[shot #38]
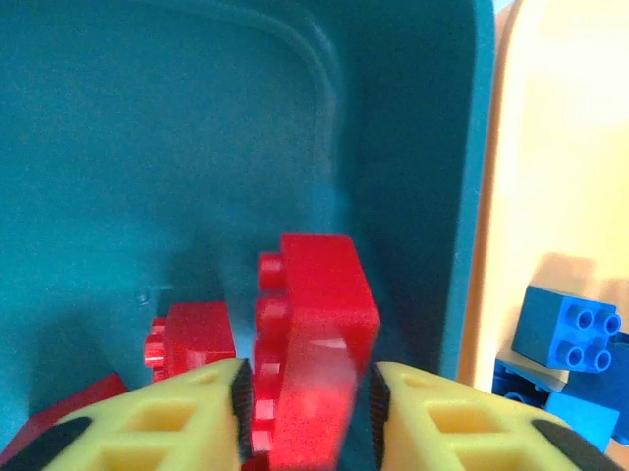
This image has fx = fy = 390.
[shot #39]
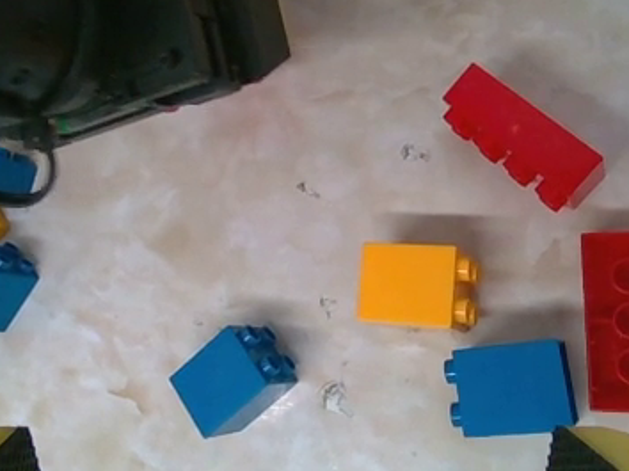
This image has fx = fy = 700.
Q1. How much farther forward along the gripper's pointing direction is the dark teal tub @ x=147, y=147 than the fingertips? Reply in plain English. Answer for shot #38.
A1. Around 2.4 inches forward.

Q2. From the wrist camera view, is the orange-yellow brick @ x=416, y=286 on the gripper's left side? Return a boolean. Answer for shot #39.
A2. false

